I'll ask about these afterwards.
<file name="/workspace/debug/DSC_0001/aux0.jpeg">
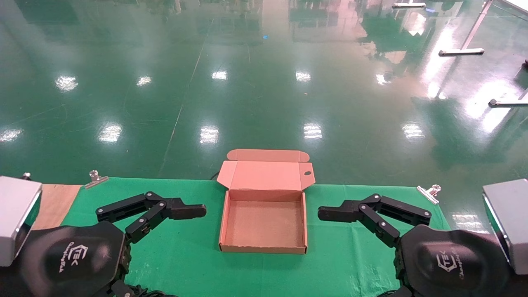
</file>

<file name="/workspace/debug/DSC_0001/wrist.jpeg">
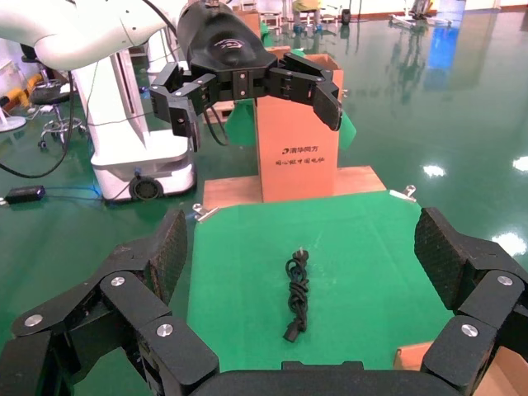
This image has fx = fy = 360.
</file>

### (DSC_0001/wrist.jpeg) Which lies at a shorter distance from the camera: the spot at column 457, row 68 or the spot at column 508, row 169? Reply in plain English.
The nearer to the camera, of the spot at column 457, row 68 and the spot at column 508, row 169, is the spot at column 508, row 169.

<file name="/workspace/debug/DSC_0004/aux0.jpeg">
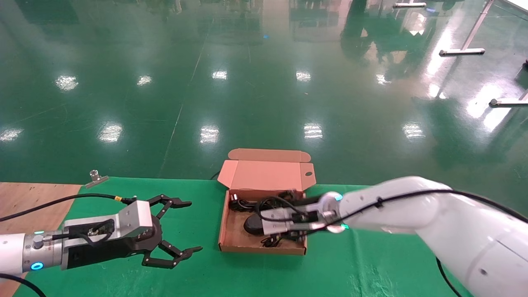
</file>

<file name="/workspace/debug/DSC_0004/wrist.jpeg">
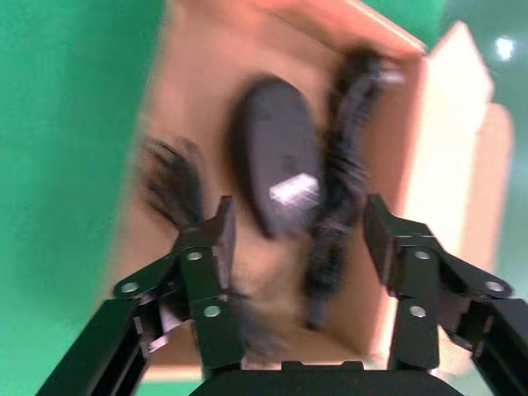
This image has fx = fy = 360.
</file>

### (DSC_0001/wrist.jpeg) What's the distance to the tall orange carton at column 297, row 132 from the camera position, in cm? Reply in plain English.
The scene depth at the tall orange carton at column 297, row 132 is 86.4 cm.

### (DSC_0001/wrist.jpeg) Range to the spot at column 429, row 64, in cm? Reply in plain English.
The spot at column 429, row 64 sits 207.5 cm from the camera.

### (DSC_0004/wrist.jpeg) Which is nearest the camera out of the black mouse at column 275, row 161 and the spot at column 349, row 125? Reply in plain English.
Between the black mouse at column 275, row 161 and the spot at column 349, row 125, the one more in the foreground is the black mouse at column 275, row 161.

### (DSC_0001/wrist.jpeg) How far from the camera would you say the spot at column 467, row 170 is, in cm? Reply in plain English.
The distance from the camera to the spot at column 467, row 170 is 107.2 cm.

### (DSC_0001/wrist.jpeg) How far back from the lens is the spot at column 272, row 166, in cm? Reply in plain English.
The photo places the spot at column 272, row 166 at a depth of 90.5 cm.

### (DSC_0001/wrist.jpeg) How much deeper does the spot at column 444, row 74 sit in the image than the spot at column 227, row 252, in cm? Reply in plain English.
Along the optical axis, the spot at column 444, row 74 is offset behind the spot at column 227, row 252 by 109.4 cm.

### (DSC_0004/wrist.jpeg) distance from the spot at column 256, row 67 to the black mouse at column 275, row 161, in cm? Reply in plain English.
Measured point to point, the spot at column 256, row 67 and the black mouse at column 275, row 161 are 7.0 cm apart.

